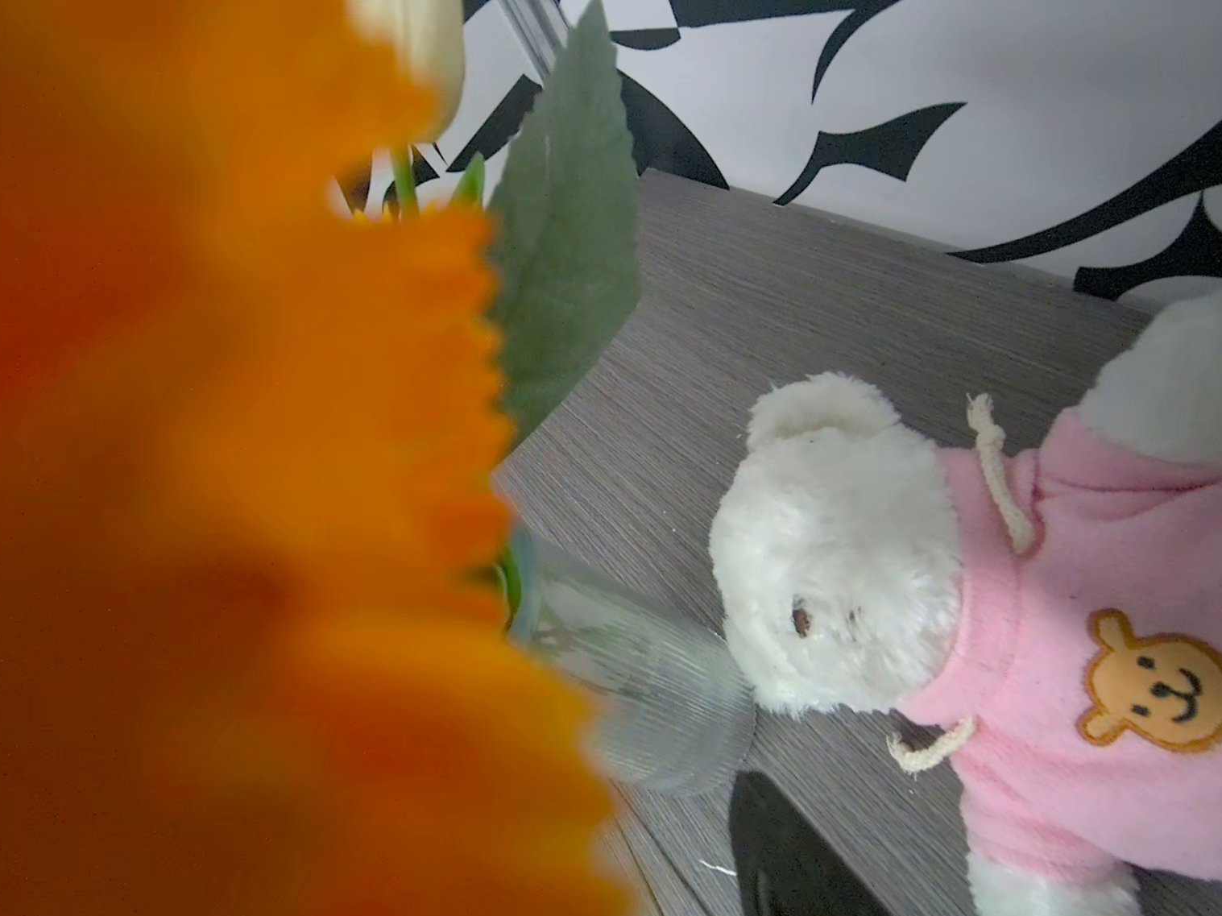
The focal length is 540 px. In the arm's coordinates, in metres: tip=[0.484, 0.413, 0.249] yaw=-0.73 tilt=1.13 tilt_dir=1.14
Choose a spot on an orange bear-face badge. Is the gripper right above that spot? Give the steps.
Orange bear-face badge: at (1166, 690)
Going straight down, the gripper lands at: (817, 842)
Gap right in the image ~ 0.118 m
Gap up in the image ~ 0.032 m
Image right, in the arm's axes = (cos(yaw), sin(yaw)) = (cos(-0.73), sin(-0.73)) = (0.745, -0.667)
Image up, in the arm's axes = (-sin(yaw), cos(yaw)) = (0.667, 0.745)
Move = gap right * image right + gap up * image up = 0.118 * (0.745, -0.667) + 0.032 * (0.667, 0.745) = (0.109, -0.055) m
New position = tip + move = (0.484, 0.413) + (0.109, -0.055) = (0.593, 0.358) m
Distance to move = sqrt(0.109**2 + (-0.055)**2) = 0.122 m
Lined up (within 0.02 m)? 0.122 >= 0.02, so no
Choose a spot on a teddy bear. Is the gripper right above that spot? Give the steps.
Teddy bear: at (1102, 602)
Going straight down, the gripper lands at: (817, 842)
Gap right in the image ~ 0.112 m
Gap up in the image ~ 0.055 m
Image right, in the arm's axes = (cos(yaw), sin(yaw)) = (cos(-0.73), sin(-0.73)) = (0.745, -0.667)
Image up, in the arm's axes = (-sin(yaw), cos(yaw)) = (0.667, 0.745)
Move = gap right * image right + gap up * image up = 0.112 * (0.745, -0.667) + 0.055 * (0.667, 0.745) = (0.120, -0.034) m
New position = tip + move = (0.484, 0.413) + (0.120, -0.034) = (0.604, 0.379) m
Distance to move = sqrt(0.120**2 + (-0.034)**2) = 0.125 m
Lined up (within 0.02 m)? 0.125 >= 0.02, so no
